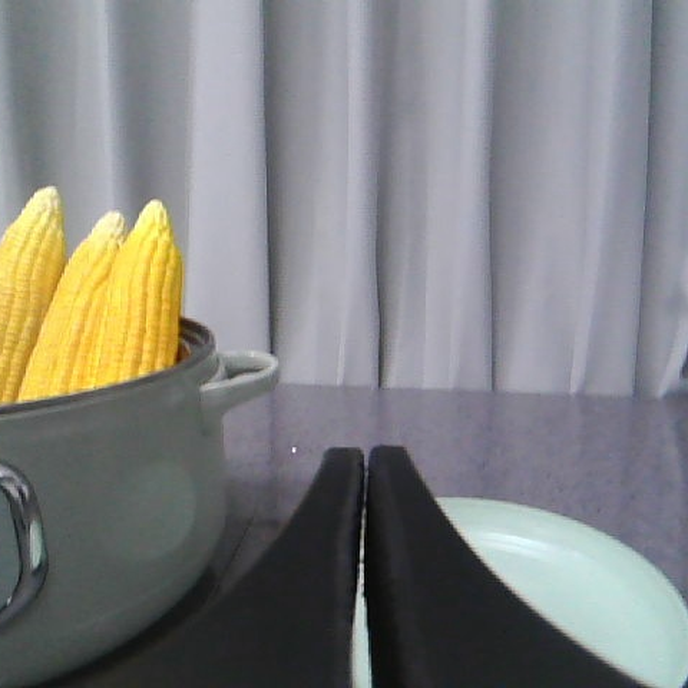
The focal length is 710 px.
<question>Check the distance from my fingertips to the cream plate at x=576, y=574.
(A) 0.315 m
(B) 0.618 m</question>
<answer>(A) 0.315 m</answer>
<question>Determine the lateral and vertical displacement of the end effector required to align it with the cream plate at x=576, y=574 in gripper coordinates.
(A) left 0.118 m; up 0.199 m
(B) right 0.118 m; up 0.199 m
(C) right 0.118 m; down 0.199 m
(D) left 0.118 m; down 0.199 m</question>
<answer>(C) right 0.118 m; down 0.199 m</answer>
